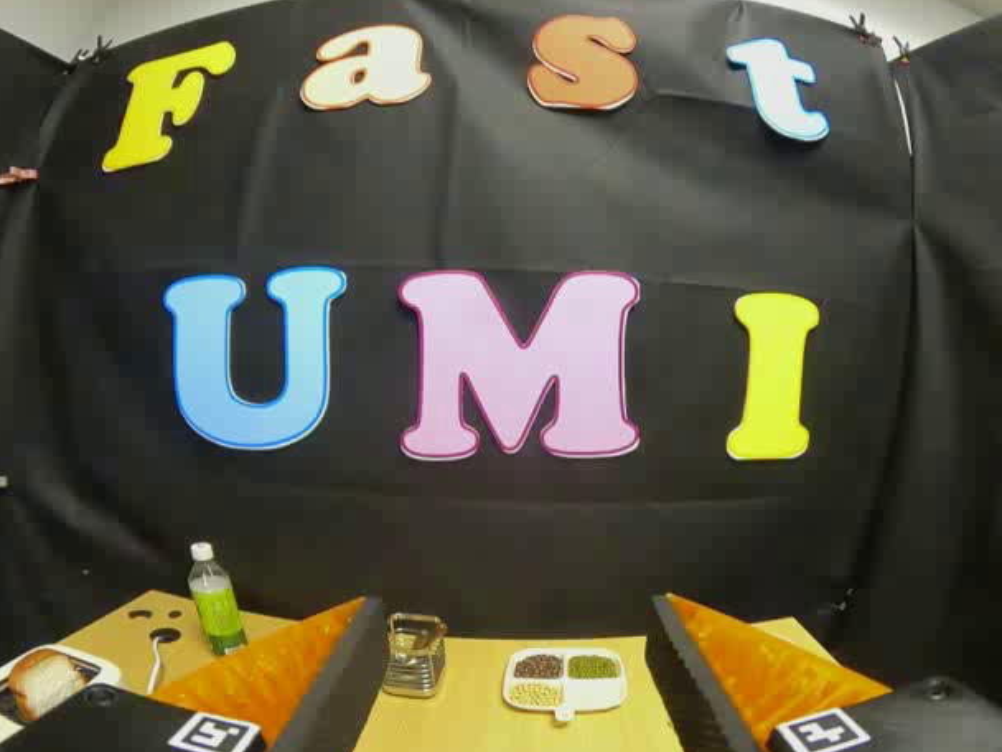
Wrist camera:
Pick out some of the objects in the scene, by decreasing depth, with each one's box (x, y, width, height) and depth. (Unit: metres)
purple letter M: [399, 270, 240, 190], 0.800 m
blue letter U: [163, 267, 183, 183], 0.777 m
green plastic bottle: [188, 543, 58, 113], 0.589 m
white divided dish: [503, 646, 125, 75], 0.566 m
clear glass container: [382, 613, 65, 85], 0.553 m

